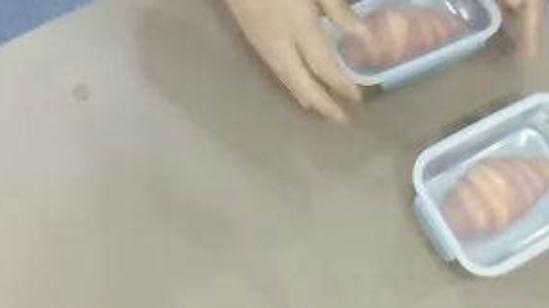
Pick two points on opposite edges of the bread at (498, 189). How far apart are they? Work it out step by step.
Physical size ≈ 6.6 cm
Edges: (480, 162), (518, 219)
Size in the image = √((518 - 480)² + (219 - 162)²) = 69 px
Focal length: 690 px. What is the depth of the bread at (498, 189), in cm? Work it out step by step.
Distance from the camera = focal length × physical size / size in the image = 690 × 6.6 / 69 = 66.0 cm
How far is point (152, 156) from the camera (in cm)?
66.8
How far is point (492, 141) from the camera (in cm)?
67.2
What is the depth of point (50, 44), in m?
0.701
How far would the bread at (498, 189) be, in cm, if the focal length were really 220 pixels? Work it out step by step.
Distance from the camera = focal length × physical size / size in the image = 220 × 6.6 / 69 = 21.0 cm
